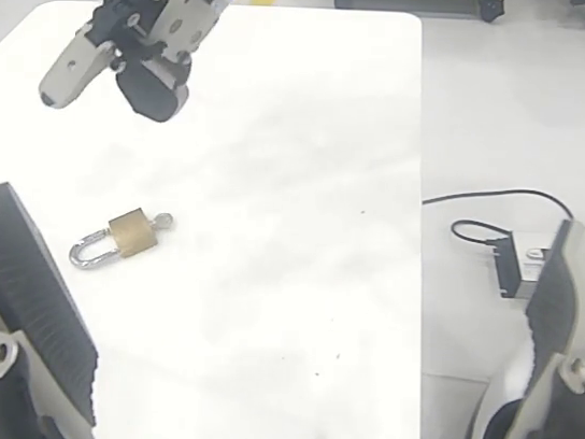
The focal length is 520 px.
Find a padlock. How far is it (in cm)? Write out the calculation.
Position in the image: (132, 229)
Edge pixels: (70, 259), (171, 216)
Size in pixels = √((171 - 70)² + (259 - 216)²) = 110 px
True size ≈ 9.7 cm
Distance = focal length · true size / size in pixels = 520 · 9.7 / 110 = 45.9 cm
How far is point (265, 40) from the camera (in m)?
0.694
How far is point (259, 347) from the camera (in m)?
0.395
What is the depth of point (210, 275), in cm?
44.1
